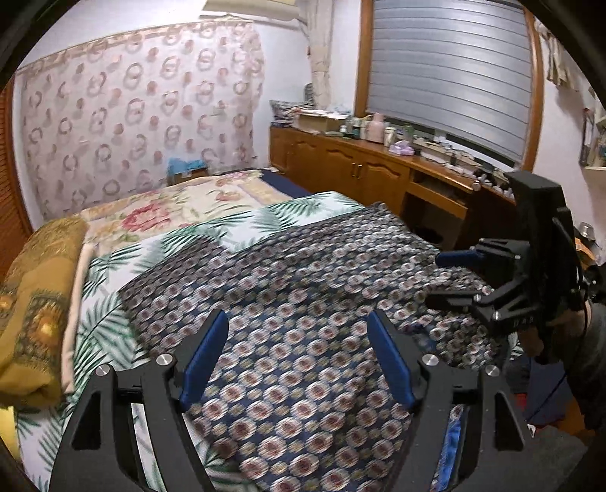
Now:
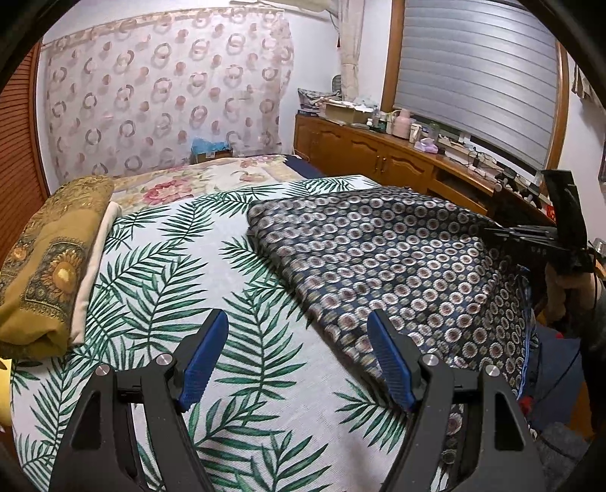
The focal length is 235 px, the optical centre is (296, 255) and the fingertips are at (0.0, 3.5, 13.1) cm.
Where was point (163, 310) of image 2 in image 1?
[140, 358]
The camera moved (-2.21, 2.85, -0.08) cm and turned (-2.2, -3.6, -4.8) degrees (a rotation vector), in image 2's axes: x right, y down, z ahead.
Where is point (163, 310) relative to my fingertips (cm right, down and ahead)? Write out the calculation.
Same point in image 1: (140, 358)
Lens distortion: too large to triangulate
Depth by eye ~ 18.0 cm
Right of the camera ~ -11.9 cm
Down from the camera ~ 4.9 cm
From the fingertips = (right, down, depth) - fingertips = (-11.9, 4.9, 18.0) - (0.0, 3.5, 13.1) = (-11.9, 1.4, 4.9) cm
Is that point where the fingertips would close? no
